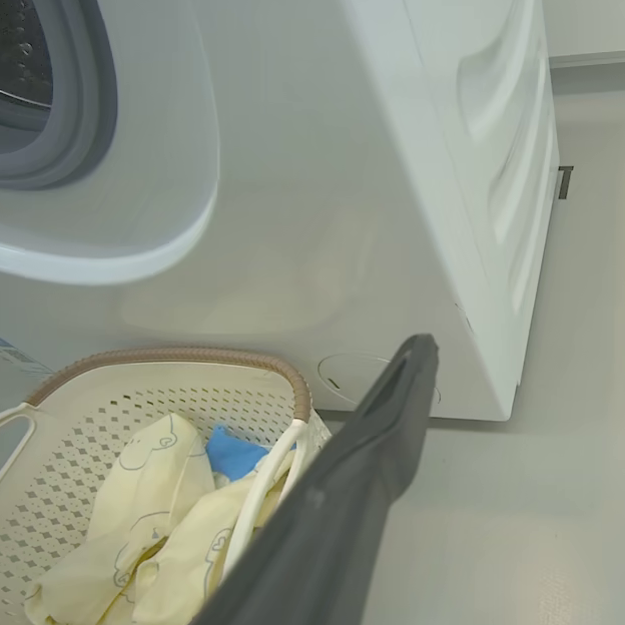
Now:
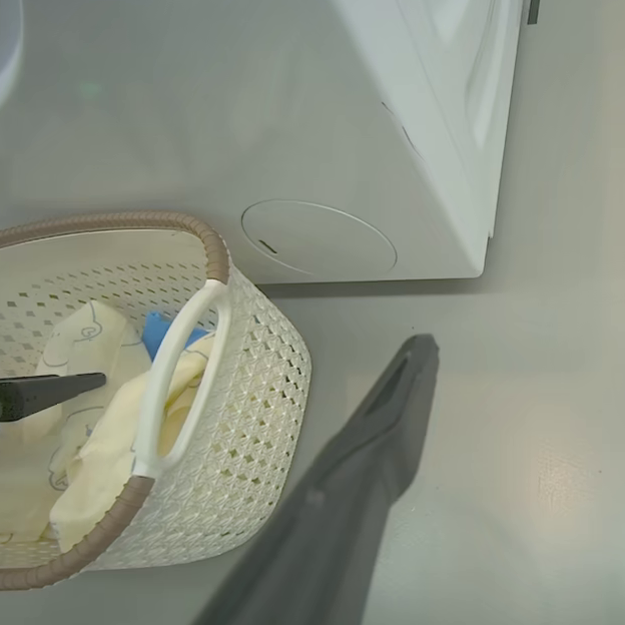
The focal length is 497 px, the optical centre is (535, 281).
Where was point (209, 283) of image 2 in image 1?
[296, 423]
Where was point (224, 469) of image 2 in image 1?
hidden
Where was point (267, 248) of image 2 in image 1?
[332, 384]
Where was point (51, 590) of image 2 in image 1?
out of view
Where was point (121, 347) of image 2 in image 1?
[189, 457]
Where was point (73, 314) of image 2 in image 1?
[153, 423]
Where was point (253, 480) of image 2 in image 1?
hidden
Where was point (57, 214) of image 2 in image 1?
[165, 342]
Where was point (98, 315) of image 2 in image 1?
[175, 426]
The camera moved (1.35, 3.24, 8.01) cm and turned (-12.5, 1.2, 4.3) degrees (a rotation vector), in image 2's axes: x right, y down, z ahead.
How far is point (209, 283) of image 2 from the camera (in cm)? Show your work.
In image 1: (296, 423)
Lens distortion: small
Corrected for the turn = (296, 423) rotated by (12.5, -1.2, -4.3) degrees = (300, 329)
Disparity in x = 300 - 209 = 91 px
Pixels from centre = 300 - 535 = -235 px
Depth = (focal length * move right - pixels from centre * move ahead) / disparity = (497 * 1.35 - (-235) * 8.01) / 91 = (670.95 - (-1882.35)) / 91 = 2553.3 / 91 = 28.1 cm
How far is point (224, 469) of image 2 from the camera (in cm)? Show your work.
In image 1: hidden, so can't triangulate
Depth by eye ≈ 28.7 cm
